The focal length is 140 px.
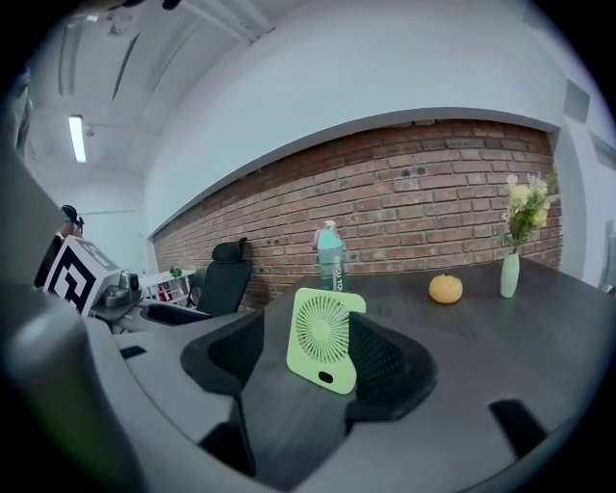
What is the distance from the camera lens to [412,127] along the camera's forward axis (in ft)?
1.55

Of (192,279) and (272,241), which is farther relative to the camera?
(192,279)

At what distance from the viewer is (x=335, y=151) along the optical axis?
64.3 cm

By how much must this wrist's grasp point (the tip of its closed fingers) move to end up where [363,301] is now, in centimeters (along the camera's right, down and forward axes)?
(9.0, 3.5, 9.2)

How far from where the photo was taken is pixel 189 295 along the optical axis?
1.23m

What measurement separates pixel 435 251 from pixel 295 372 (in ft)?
2.27

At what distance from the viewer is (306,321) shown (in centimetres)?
23.5

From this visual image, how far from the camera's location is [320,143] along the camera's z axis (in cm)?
66.4

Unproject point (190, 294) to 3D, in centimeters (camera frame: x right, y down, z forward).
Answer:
(-123.1, 54.2, 123.9)

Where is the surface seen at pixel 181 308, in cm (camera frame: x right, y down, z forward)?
(-17.5, 9.2, 15.5)

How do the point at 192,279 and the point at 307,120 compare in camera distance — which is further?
the point at 192,279

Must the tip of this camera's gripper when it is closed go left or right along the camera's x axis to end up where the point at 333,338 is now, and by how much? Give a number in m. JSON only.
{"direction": "right", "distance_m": 0.047}

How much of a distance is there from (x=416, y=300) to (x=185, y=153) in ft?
6.47

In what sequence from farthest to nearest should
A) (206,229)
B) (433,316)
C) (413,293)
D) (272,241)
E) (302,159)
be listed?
(206,229), (272,241), (302,159), (413,293), (433,316)

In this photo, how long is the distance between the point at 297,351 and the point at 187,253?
6.140 feet

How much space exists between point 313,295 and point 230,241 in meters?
1.00

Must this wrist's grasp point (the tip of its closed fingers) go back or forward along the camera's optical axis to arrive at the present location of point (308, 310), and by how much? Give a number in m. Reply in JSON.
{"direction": "forward", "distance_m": 0.133}

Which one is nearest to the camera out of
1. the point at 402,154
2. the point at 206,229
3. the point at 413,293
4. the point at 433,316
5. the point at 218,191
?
the point at 433,316

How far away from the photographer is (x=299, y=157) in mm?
722

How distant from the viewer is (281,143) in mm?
613

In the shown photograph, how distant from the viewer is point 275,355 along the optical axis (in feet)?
0.87

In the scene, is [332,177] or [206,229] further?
[206,229]

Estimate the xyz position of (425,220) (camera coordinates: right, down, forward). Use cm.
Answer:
(51.4, -9.4, 52.5)

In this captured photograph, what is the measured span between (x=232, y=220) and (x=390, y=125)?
43.91 inches

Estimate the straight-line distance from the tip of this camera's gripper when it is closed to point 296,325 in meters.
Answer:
0.17

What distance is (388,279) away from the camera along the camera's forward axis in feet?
1.82

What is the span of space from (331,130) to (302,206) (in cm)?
39.1
